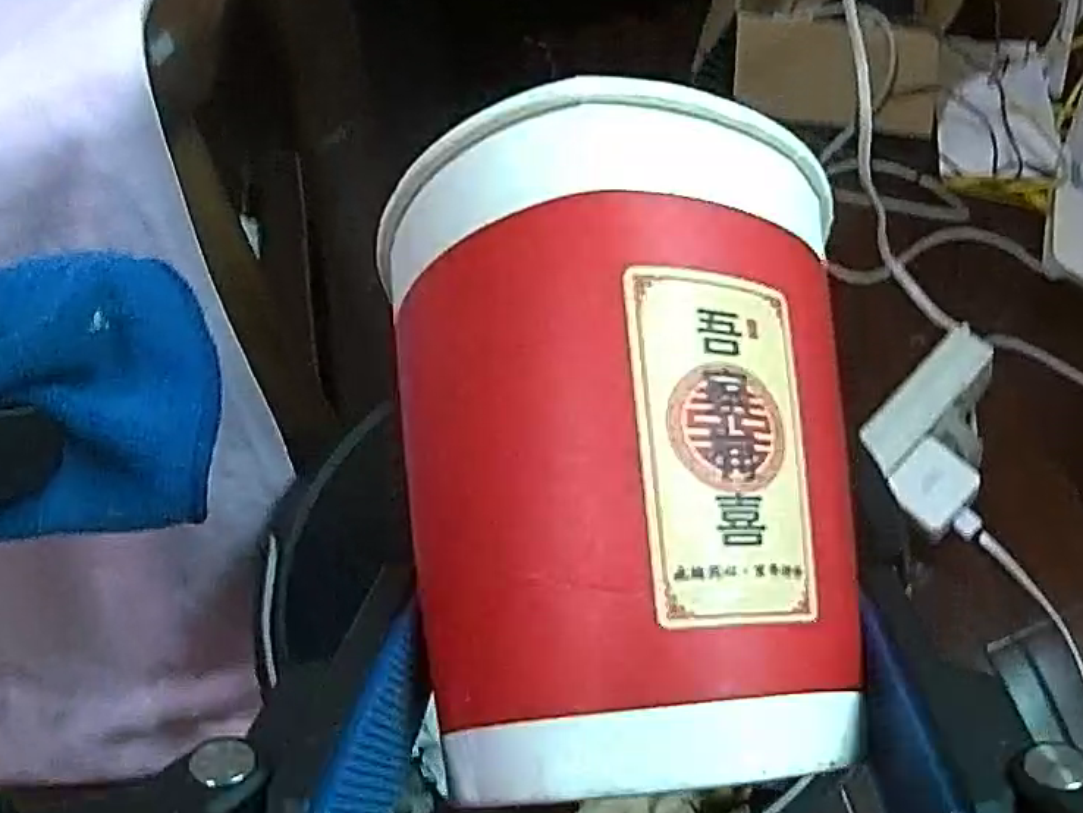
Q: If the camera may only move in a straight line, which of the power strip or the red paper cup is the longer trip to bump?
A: The power strip.
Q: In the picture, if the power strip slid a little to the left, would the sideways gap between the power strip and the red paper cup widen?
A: No.
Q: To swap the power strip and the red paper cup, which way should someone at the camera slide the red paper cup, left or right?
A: Right.
